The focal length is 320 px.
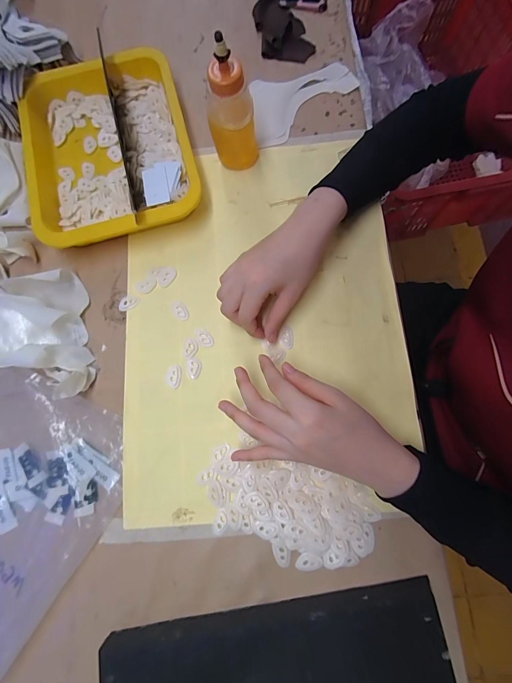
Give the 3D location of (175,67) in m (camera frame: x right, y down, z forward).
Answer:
(-0.114, -0.389, 0.449)

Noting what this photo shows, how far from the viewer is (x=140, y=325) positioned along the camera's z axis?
0.365m

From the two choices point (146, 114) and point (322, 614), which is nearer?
point (322, 614)

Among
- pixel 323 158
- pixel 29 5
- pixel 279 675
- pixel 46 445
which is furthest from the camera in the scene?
pixel 29 5

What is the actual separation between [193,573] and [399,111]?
1.831ft

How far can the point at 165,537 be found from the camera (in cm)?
32.2

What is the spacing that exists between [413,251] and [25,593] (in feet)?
4.463

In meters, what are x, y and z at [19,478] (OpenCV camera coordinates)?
(-0.252, 0.146, 0.336)

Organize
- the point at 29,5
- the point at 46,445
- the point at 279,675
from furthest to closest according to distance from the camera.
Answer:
the point at 29,5 > the point at 46,445 > the point at 279,675

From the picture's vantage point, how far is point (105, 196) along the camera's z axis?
1.274 feet

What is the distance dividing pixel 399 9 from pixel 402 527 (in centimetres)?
95.8

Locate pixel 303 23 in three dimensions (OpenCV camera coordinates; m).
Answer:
(0.068, -0.456, 0.454)

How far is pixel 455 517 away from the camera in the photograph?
29.5 cm

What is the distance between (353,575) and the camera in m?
0.309

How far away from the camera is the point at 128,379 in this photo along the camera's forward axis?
1.147 ft

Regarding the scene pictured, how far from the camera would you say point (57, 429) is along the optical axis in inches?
12.59

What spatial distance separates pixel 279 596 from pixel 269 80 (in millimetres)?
621

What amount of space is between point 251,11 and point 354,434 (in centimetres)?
60.5

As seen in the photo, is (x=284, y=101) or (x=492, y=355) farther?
(x=284, y=101)

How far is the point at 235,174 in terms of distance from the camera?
40.6 centimetres

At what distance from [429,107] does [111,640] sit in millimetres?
634

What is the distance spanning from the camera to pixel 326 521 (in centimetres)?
31.3
